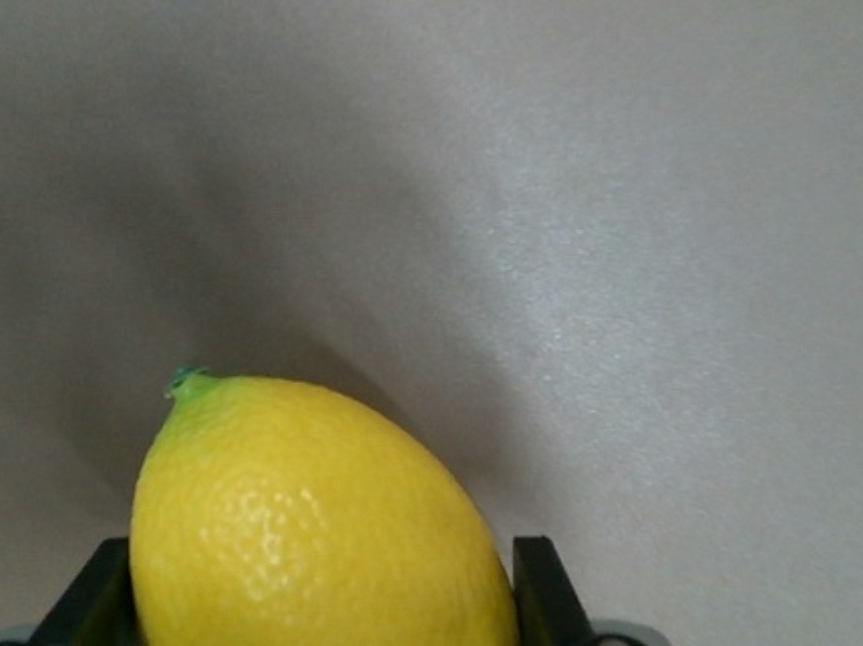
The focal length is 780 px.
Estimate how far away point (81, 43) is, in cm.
15.0
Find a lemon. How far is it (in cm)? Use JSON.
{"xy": [324, 602], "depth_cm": 11.7}
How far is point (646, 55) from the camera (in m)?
0.149
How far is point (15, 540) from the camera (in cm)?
16.5
